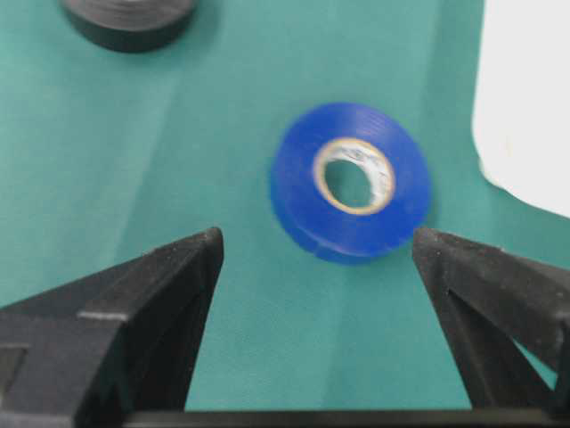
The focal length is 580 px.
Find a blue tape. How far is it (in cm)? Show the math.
Position in the image: (339, 235)
Endpoints: (309, 113), (387, 252)
Size in the image = sqrt((387 - 309)^2 + (252 - 113)^2) = 159 px
Physical size: about 7.3 cm
Distance from the camera = focal length * physical size / size in the image = 580 * 7.3 / 159 = 26.6 cm
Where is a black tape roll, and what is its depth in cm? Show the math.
Position in the image: (126, 26)
Endpoints: (74, 26), (185, 26)
Size in the image = 185 - 74 = 111 px
Physical size: about 5.2 cm
Distance from the camera = focal length * physical size / size in the image = 580 * 5.2 / 111 = 27.2 cm
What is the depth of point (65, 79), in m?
0.268
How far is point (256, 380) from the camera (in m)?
0.246
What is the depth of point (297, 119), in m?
0.267
